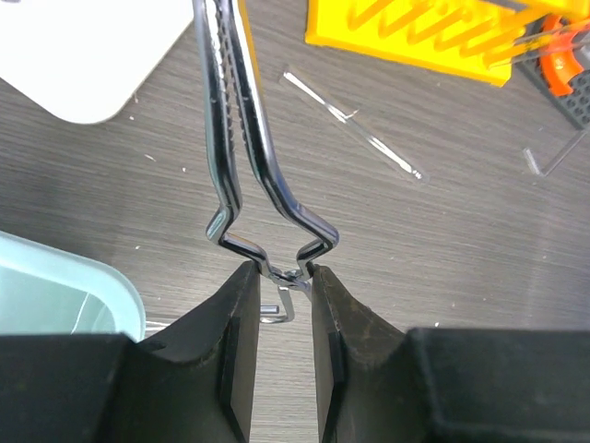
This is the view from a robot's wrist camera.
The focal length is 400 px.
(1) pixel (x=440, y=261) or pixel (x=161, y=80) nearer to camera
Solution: pixel (x=161, y=80)
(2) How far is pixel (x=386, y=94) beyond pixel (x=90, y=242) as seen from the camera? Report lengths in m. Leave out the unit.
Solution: 0.086
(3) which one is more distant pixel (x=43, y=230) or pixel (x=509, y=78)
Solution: pixel (x=509, y=78)
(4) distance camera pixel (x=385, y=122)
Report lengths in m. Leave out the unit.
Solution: 0.392
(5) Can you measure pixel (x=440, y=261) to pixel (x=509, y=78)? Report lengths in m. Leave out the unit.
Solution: 0.221
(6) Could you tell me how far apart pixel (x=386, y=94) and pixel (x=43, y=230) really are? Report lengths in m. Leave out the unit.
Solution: 0.322
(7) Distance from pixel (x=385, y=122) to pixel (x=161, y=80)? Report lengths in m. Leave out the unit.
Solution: 0.210
